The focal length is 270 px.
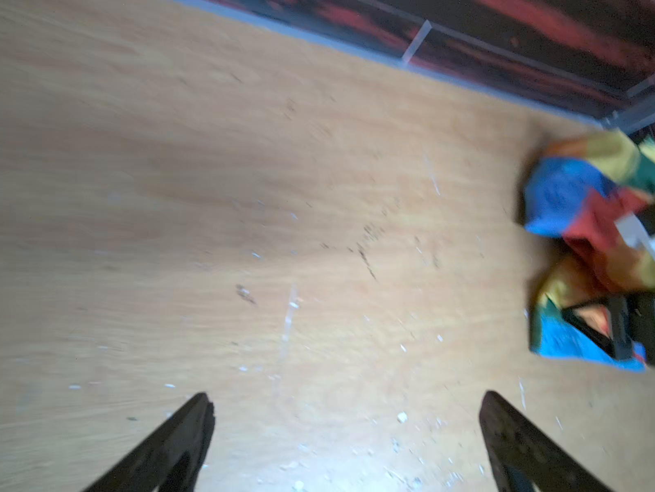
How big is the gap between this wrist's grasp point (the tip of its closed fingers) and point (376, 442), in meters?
0.187

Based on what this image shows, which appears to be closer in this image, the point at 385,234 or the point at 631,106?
the point at 385,234

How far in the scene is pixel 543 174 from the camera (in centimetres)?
36.0

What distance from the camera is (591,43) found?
377 mm

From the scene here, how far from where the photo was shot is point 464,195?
35.2cm

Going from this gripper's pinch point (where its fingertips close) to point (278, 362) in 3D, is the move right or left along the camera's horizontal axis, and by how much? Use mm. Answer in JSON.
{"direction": "left", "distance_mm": 44}

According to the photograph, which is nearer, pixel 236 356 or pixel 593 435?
pixel 236 356

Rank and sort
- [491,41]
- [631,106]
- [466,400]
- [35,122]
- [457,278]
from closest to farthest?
1. [35,122]
2. [466,400]
3. [457,278]
4. [491,41]
5. [631,106]

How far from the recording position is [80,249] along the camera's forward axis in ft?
0.681

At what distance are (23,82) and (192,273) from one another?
190 millimetres

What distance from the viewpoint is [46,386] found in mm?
182

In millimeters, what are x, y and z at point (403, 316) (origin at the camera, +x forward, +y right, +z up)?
(279, 79, -68)

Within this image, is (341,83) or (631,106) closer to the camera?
(341,83)

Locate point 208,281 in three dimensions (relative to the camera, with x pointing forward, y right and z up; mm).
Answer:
(229, -97, -27)

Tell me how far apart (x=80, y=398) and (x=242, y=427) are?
0.350 ft

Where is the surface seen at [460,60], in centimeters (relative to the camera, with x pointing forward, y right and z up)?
(38.9, 19.1, 25.0)

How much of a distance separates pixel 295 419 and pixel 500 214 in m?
0.345

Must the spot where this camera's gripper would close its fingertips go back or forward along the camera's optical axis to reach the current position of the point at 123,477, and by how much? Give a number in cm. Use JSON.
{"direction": "back", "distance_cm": 3.3}

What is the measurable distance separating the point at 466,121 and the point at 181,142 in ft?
1.215

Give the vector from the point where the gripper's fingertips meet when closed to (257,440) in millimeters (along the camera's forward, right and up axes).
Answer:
(116, -57, -88)

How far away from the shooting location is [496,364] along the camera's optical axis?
11.95 inches

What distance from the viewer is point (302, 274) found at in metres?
0.255

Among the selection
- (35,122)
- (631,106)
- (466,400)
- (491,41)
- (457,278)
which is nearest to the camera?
(35,122)

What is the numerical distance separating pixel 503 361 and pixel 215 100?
405mm

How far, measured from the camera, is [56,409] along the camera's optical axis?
0.592 feet

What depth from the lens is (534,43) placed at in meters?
0.370

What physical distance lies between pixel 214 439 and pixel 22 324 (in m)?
0.145
